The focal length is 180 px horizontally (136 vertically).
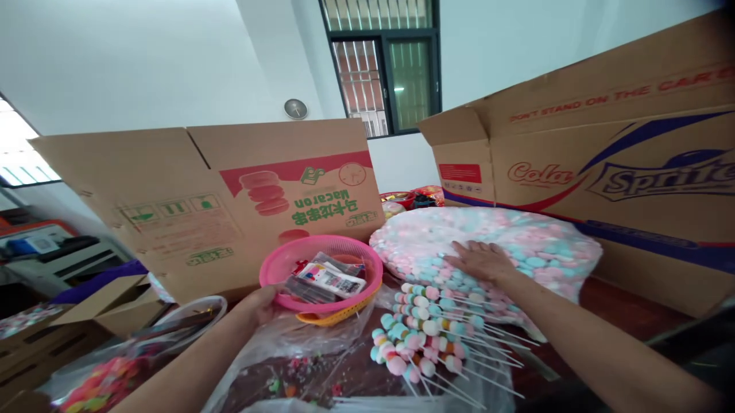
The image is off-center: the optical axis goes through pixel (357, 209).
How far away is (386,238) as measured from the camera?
597 mm

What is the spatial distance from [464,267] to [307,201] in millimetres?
482

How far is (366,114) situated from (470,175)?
1966 mm

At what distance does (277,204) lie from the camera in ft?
1.802

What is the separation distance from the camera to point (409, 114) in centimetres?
214.9

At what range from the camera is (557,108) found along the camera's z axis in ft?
1.217

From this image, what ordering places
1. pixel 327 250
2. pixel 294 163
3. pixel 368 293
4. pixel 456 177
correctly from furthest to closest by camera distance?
pixel 456 177 → pixel 327 250 → pixel 294 163 → pixel 368 293

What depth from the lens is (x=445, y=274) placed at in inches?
16.35

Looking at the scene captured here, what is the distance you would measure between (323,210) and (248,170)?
0.876 feet

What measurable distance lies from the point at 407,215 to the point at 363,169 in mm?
297

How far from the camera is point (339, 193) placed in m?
0.632

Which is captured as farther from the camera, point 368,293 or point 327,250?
point 327,250

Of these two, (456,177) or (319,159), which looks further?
(456,177)

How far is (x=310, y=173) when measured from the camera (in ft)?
1.872

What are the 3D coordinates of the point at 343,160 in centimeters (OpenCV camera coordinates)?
(-4.6, -21.3, 60.2)

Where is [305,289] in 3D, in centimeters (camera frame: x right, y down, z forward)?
(-12.2, 25.1, 43.1)

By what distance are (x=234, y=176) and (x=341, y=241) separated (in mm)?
382

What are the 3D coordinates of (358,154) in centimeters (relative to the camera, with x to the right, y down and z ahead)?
(0.5, -24.5, 61.6)

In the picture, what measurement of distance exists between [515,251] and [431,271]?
19.5cm

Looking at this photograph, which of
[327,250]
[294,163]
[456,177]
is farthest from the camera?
[456,177]

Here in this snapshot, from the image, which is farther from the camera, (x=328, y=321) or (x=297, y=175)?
(x=297, y=175)

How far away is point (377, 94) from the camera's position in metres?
2.060

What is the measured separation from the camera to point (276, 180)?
0.528m
